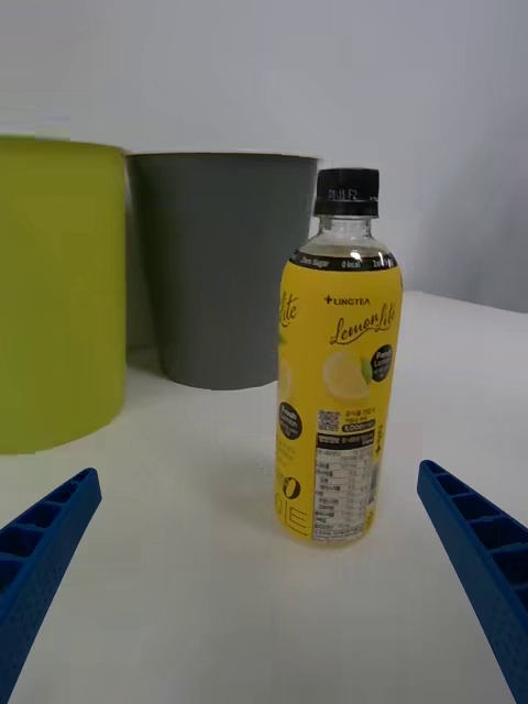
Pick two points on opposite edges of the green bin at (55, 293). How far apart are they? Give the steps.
Actual span ≈ 23.0 cm
Edge pixels: (63, 141), (63, 443)
Span in pixels = 443 − 141 = 302 px
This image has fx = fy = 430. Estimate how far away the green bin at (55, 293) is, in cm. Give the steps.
Depth = focal length × actual span / span in pixels = 430 × 23.0 / 302 = 32.7 cm
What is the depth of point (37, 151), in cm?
27.0
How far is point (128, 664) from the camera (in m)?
0.19
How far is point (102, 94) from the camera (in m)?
0.45
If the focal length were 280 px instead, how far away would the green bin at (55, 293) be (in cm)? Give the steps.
Depth = focal length × actual span / span in pixels = 280 × 23.0 / 302 = 21.3 cm
